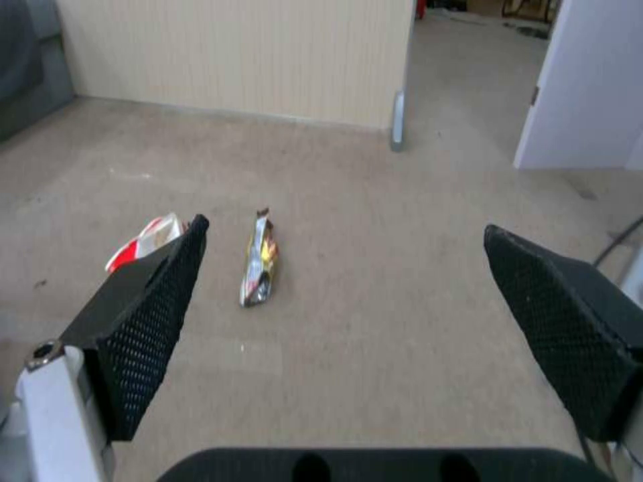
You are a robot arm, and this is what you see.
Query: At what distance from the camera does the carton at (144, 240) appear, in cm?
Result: Approximately 64.0 cm.
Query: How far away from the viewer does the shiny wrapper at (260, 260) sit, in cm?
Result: Approximately 67.0 cm.
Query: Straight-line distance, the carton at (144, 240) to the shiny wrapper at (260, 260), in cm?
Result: Approximately 22.7 cm.
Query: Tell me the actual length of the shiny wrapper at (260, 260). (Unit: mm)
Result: Approximately 181 mm.
